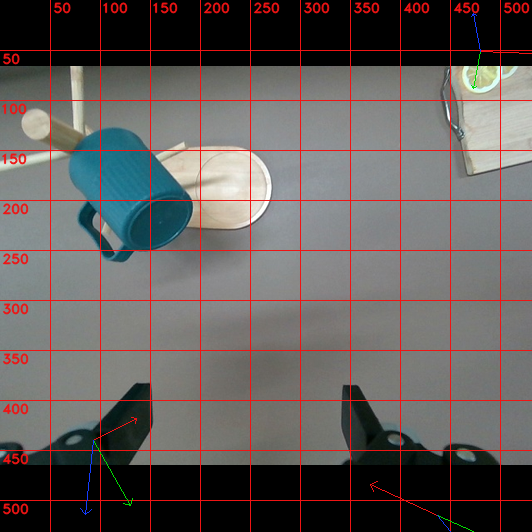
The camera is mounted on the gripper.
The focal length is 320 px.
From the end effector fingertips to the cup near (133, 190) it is 7.8in.
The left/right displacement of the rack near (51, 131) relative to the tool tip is 6.7in to the left.
